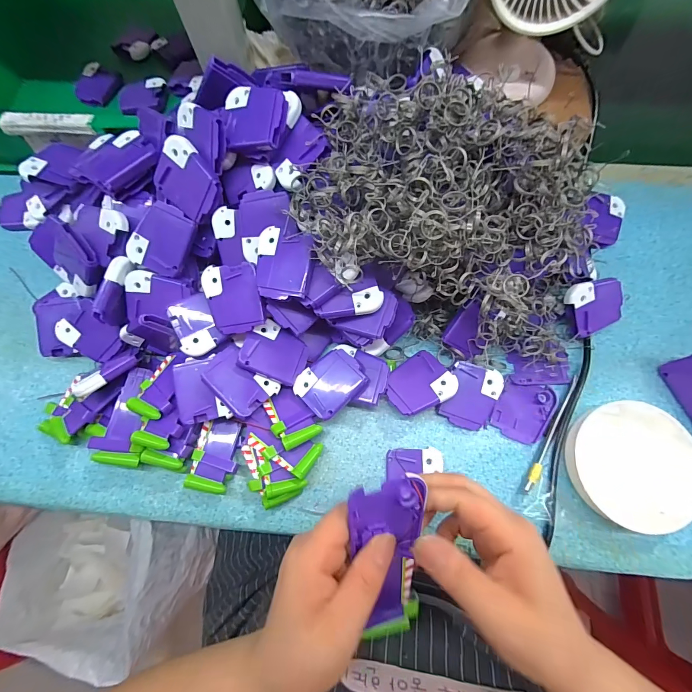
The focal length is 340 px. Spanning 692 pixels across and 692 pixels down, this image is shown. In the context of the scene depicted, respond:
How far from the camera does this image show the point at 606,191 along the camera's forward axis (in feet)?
1.262

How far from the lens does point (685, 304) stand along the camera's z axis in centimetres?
35.8

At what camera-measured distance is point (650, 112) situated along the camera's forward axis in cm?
78.6

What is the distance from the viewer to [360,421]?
0.338 metres

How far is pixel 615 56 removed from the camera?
31.92 inches

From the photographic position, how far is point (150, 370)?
339 mm

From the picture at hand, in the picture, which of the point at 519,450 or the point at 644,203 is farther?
the point at 644,203

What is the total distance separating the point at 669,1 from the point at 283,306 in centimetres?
107.1

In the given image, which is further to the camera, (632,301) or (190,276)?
(632,301)

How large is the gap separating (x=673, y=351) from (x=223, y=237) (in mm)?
458

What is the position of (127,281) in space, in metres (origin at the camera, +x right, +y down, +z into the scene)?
(-0.204, -0.060, 0.315)

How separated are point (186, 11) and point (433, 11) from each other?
19.6 cm

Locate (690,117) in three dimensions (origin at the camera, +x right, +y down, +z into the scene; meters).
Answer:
(0.731, -0.483, 0.716)

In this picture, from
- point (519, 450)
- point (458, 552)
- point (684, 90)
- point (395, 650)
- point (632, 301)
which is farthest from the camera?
point (684, 90)

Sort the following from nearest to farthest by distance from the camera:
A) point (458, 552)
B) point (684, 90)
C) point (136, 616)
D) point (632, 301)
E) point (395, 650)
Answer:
point (458, 552), point (395, 650), point (632, 301), point (136, 616), point (684, 90)

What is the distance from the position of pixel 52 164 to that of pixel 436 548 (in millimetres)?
491

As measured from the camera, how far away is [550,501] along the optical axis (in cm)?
30.6

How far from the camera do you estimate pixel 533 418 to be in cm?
32.9

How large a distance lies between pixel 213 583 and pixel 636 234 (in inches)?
26.78

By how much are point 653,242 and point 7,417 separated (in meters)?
0.720

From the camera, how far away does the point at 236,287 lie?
0.303 meters

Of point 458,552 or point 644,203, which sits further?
point 644,203

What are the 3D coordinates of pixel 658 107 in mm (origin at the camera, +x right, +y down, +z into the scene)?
(710, -542, 768)
